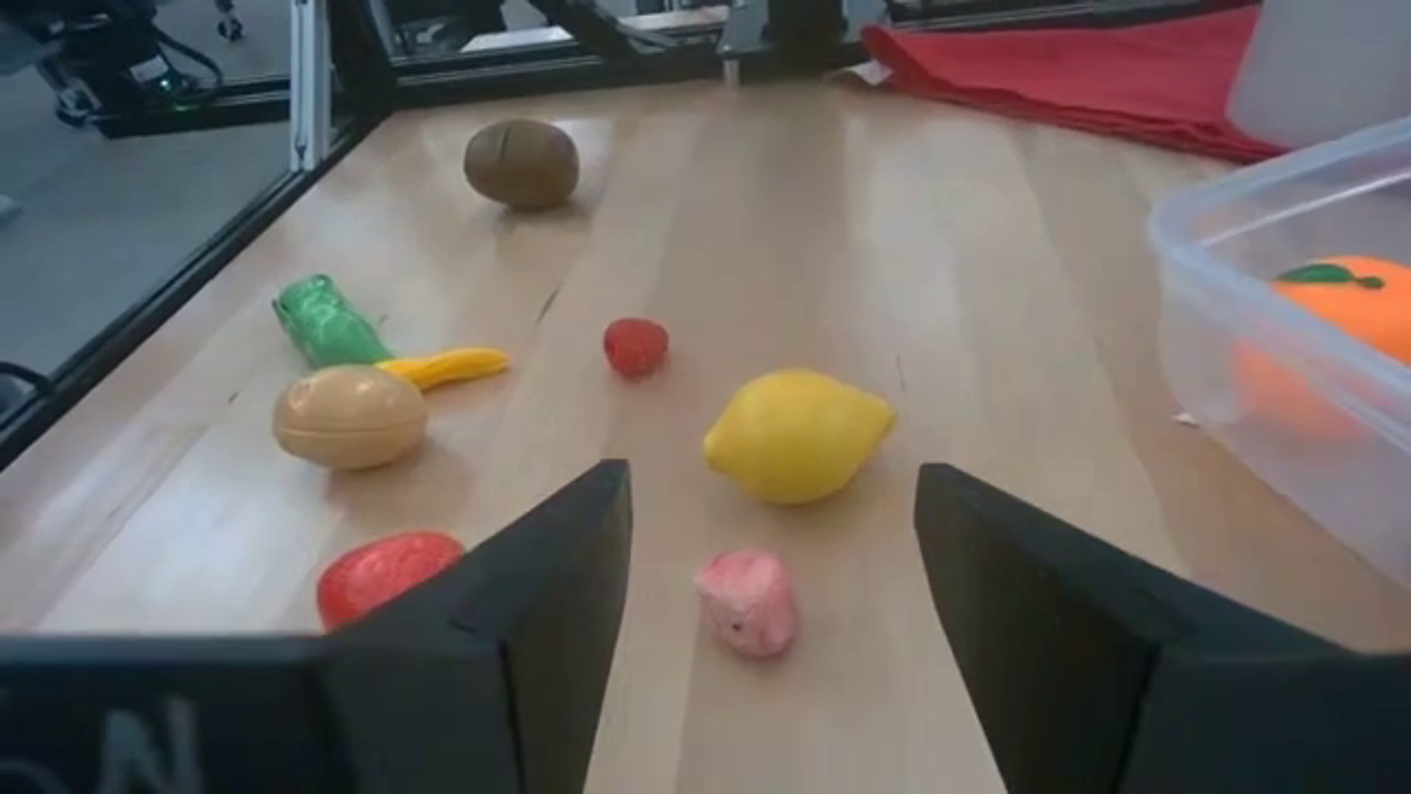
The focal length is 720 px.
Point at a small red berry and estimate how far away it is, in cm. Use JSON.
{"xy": [636, 345], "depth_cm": 29.7}
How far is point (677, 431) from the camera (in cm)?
27.7
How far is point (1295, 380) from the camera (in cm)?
18.7
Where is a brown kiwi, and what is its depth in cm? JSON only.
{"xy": [521, 162], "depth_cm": 40.4}
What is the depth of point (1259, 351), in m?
0.19
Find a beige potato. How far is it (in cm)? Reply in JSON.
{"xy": [351, 411], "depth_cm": 26.3}
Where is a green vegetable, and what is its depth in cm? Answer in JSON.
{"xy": [322, 320], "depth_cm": 32.4}
